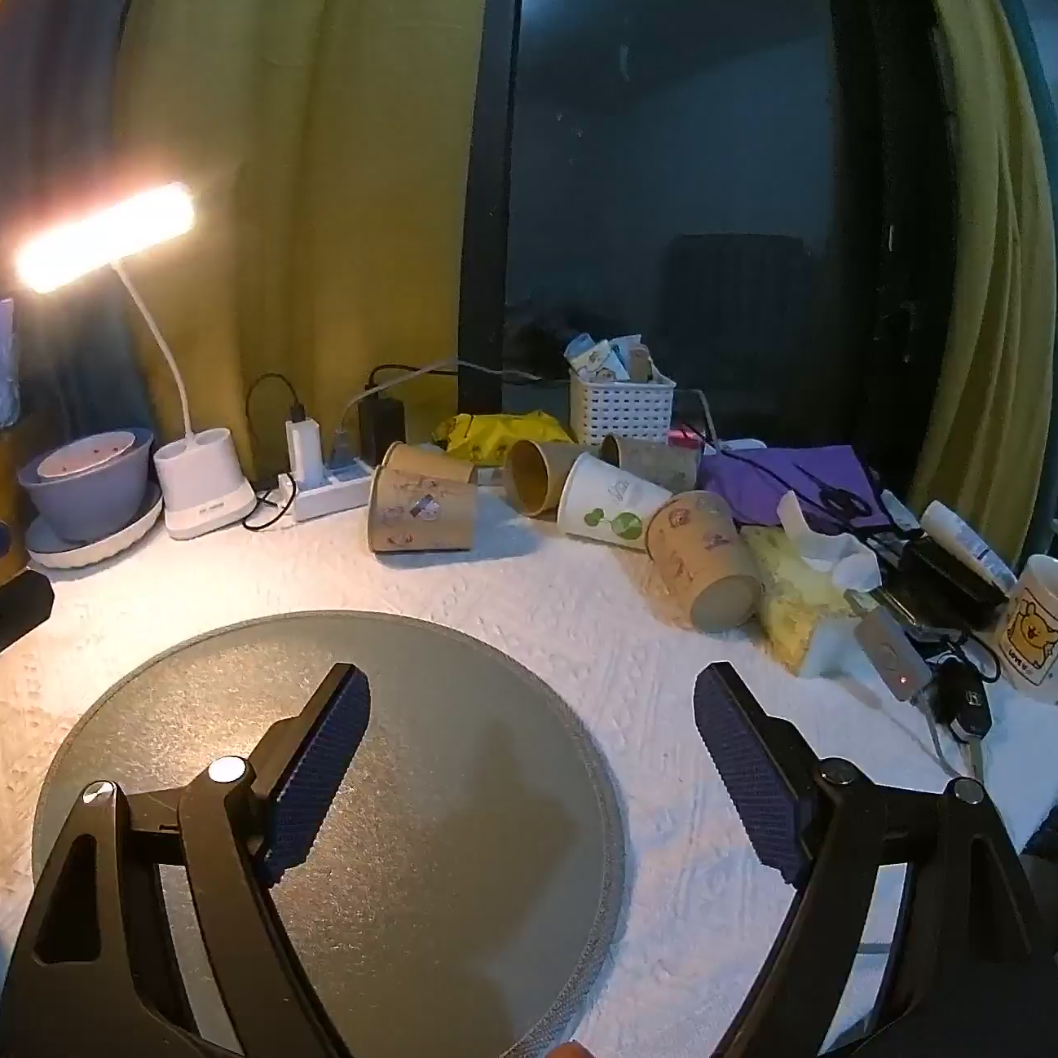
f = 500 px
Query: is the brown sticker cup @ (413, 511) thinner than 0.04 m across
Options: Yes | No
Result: No
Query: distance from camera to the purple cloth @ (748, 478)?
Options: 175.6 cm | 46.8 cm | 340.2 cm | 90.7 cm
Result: 46.8 cm
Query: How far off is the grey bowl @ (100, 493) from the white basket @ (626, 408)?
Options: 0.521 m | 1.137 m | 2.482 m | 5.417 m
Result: 0.521 m
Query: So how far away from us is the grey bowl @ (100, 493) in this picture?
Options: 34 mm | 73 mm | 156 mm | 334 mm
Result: 334 mm
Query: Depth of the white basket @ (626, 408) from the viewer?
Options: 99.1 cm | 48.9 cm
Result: 48.9 cm
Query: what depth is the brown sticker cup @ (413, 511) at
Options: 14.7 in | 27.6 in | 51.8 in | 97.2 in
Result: 14.7 in
